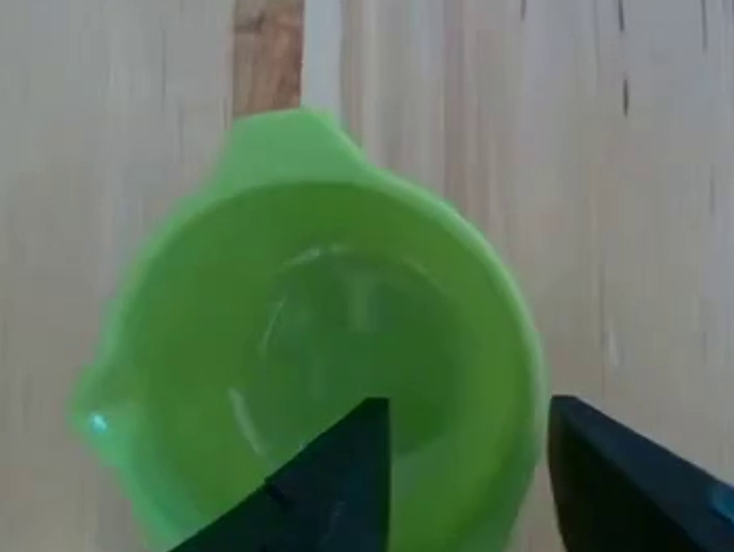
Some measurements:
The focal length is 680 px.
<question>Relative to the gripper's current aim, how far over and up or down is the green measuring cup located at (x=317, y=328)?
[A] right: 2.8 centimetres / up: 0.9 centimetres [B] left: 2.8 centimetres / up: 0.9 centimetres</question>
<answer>B</answer>
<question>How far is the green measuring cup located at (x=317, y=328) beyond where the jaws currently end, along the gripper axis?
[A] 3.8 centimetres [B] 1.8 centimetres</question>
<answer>B</answer>
